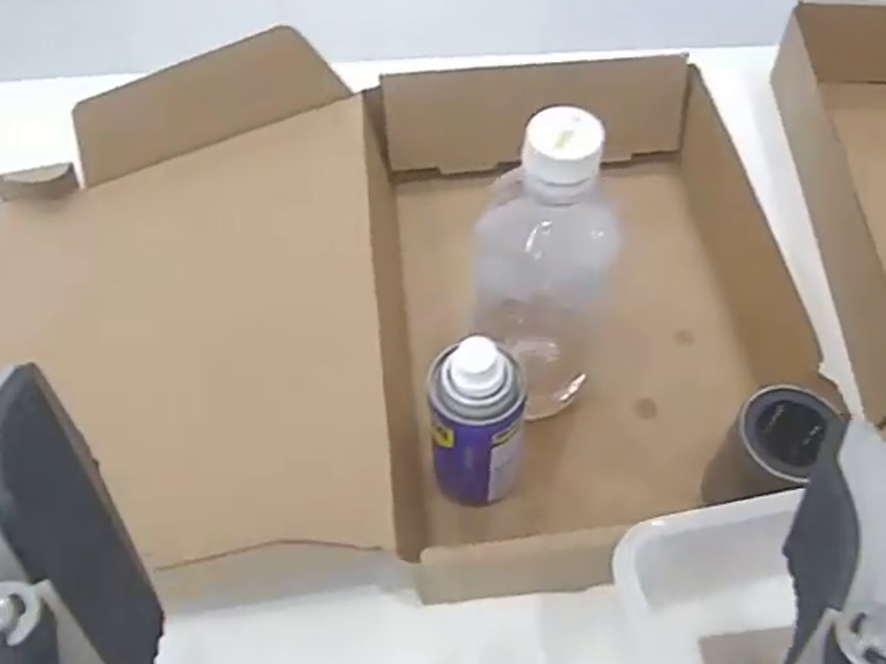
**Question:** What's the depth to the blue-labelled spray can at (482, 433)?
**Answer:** The estimated depth of the blue-labelled spray can at (482, 433) from the camera is 338 millimetres.

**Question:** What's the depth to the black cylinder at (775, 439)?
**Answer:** The estimated depth of the black cylinder at (775, 439) from the camera is 354 millimetres.

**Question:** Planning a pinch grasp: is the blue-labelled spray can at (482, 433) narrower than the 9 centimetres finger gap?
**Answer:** Yes

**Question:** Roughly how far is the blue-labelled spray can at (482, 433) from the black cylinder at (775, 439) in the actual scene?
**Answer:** The Euclidean distance from the blue-labelled spray can at (482, 433) to the black cylinder at (775, 439) measures 137 millimetres.

